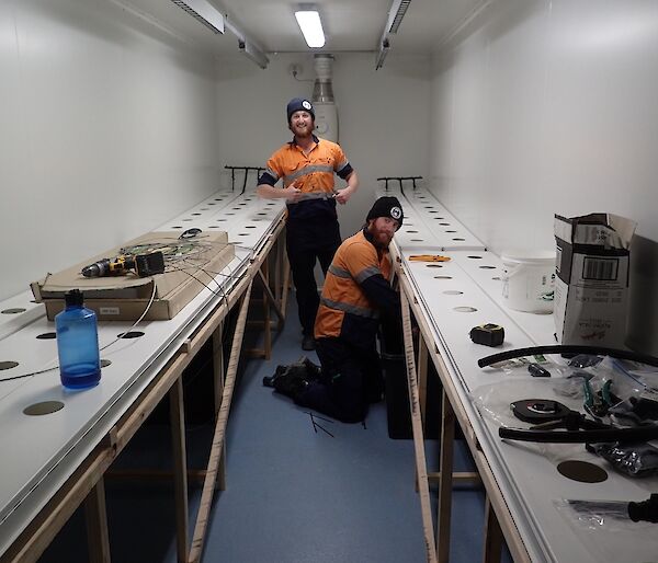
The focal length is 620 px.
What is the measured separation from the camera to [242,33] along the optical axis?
4.11 metres

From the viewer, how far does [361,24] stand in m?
4.12

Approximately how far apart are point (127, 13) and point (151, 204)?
104 cm

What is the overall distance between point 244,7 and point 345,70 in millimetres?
2043

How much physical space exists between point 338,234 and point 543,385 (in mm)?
2926

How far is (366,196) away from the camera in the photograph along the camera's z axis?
18.7ft

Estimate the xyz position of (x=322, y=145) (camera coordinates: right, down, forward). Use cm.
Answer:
(-4, -90, 405)

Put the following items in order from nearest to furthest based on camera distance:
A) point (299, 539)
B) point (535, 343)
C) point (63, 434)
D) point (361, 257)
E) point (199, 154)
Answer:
point (63, 434)
point (535, 343)
point (299, 539)
point (361, 257)
point (199, 154)

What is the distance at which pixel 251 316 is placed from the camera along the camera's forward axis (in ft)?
16.2

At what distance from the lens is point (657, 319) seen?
4.78 feet

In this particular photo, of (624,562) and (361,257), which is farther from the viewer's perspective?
(361,257)

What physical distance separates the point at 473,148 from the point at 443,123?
120 centimetres

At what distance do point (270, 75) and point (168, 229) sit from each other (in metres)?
2.42

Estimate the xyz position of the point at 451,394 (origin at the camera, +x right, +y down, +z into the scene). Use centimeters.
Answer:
(29, 27, 146)

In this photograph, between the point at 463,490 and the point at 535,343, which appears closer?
the point at 535,343

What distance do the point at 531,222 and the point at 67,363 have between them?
5.81ft

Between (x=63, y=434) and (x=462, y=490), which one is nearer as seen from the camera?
(x=63, y=434)

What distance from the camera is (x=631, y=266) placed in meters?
1.58

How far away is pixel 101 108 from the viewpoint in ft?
9.71

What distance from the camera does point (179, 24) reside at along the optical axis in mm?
3910

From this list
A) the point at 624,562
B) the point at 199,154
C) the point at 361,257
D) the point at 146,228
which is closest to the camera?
the point at 624,562

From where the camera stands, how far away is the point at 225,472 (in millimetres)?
2492

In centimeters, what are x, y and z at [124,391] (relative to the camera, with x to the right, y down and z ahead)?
(-46, 25, 138)
